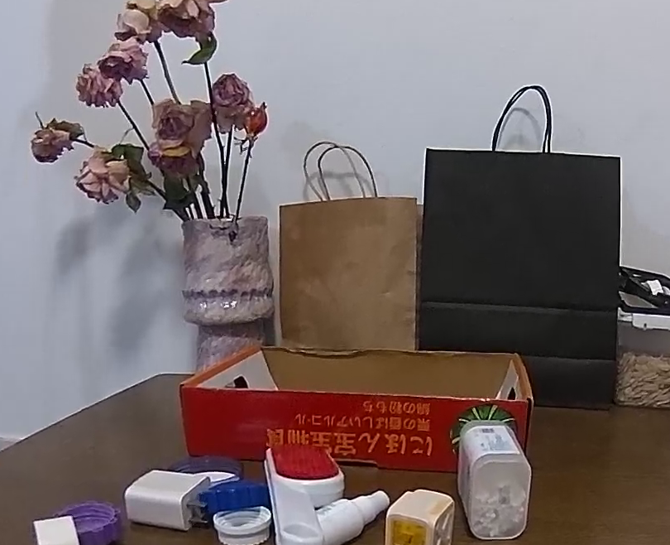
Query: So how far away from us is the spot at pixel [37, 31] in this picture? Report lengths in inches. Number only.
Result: 40.8
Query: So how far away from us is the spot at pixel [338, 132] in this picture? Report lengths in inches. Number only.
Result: 35.7
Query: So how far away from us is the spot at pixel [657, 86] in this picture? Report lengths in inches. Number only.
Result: 31.0
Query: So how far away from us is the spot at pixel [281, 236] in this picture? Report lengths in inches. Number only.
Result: 35.6
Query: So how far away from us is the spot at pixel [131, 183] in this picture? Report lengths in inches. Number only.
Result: 32.2
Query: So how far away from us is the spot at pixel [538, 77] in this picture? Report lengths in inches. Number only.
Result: 32.7
